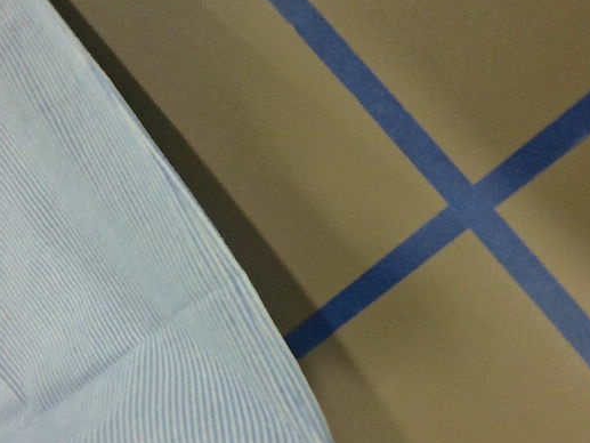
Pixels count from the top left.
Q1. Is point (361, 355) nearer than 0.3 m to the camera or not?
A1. Yes.

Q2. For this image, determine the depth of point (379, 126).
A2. Approximately 17.7 cm.

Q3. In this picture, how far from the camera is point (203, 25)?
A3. About 18.8 cm.

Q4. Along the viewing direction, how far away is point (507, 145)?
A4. 16.7 cm.

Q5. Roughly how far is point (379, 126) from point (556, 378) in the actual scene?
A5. 10.1 cm

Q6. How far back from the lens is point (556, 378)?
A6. The depth is 17.5 cm.

